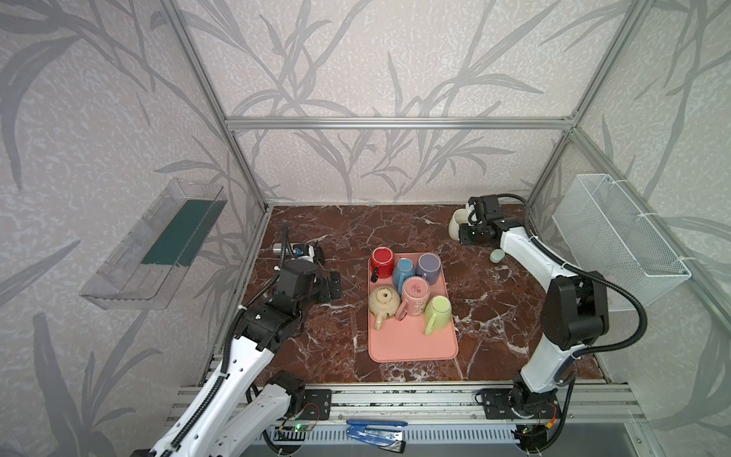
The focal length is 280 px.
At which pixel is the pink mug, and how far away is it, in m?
(415, 287), 0.856 m
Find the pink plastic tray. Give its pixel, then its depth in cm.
(439, 288), 98.2 cm
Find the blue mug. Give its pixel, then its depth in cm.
(404, 267), 91.0 cm
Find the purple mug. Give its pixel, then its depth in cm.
(429, 263), 94.6 cm
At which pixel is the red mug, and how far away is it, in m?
(382, 257), 0.961 m
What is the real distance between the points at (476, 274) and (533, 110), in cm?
60.3
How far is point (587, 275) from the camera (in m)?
0.497
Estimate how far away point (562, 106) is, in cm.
94.7
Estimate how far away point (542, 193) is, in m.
1.196
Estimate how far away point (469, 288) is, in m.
0.981
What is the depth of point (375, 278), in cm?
99.0
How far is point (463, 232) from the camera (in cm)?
84.8
